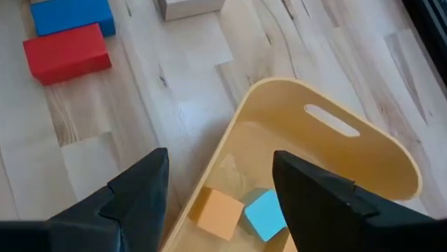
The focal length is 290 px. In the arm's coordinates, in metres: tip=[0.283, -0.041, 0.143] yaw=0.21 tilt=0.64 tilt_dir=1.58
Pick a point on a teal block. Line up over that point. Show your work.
Teal block: at (267, 213)
Where the gripper would land: (183, 177)
Error right in the image ≈ 0.063 m
Error up in the image ≈ -0.029 m
Image right, in the arm's axes = (cos(yaw), sin(yaw)) = (cos(0.21), sin(0.21)) = (0.978, 0.208)
Image up, in the arm's axes = (-sin(yaw), cos(yaw)) = (-0.208, 0.978)
Move = error right * image right + error up * image up = 0.063 * (0.978, 0.208) + (-0.029) * (-0.208, 0.978) = (0.068, -0.015) m
Goal = tip + move = (0.283, -0.041) + (0.068, -0.015) = (0.351, -0.056) m
Length of the move = sqrt(0.068^2 + (-0.015)^2) = 0.070 m
Lined up before moving (within 0.02 m)? 0.070 >= 0.02, so no
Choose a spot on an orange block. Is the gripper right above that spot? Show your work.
Orange block: at (219, 211)
Where the gripper would land: (183, 177)
Error right in the image ≈ 0.025 m
Error up in the image ≈ -0.027 m
Image right, in the arm's axes = (cos(yaw), sin(yaw)) = (cos(0.21), sin(0.21)) = (0.978, 0.208)
Image up, in the arm's axes = (-sin(yaw), cos(yaw)) = (-0.208, 0.978)
Move = error right * image right + error up * image up = 0.025 * (0.978, 0.208) + (-0.027) * (-0.208, 0.978) = (0.030, -0.021) m
Goal = tip + move = (0.283, -0.041) + (0.030, -0.021) = (0.313, -0.062) m
Length of the move = sqrt(0.030^2 + (-0.021)^2) = 0.037 m
Lined up (within 0.02 m)? 0.037 >= 0.02, so no
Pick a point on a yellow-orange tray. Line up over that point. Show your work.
Yellow-orange tray: at (351, 140)
Where the gripper would land: (183, 177)
Error right in the image ≈ 0.127 m
Error up in the image ≈ 0.026 m
Image right, in the arm's axes = (cos(yaw), sin(yaw)) = (cos(0.21), sin(0.21)) = (0.978, 0.208)
Image up, in the arm's axes = (-sin(yaw), cos(yaw)) = (-0.208, 0.978)
Move = error right * image right + error up * image up = 0.127 * (0.978, 0.208) + 0.026 * (-0.208, 0.978) = (0.119, 0.052) m
Goal = tip + move = (0.283, -0.041) + (0.119, 0.052) = (0.402, 0.011) m
Length of the move = sqrt(0.119^2 + 0.052^2) = 0.130 m
Lined up before moving (within 0.02 m)? 0.130 >= 0.02, so no
